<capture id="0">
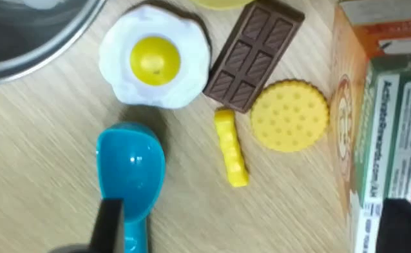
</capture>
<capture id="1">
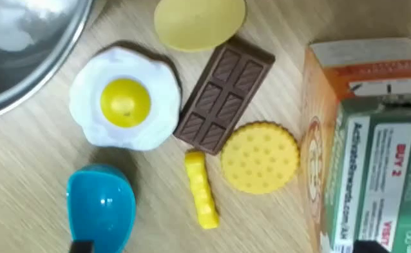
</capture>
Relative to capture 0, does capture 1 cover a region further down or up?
Up.

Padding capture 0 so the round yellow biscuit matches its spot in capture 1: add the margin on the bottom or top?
Top.

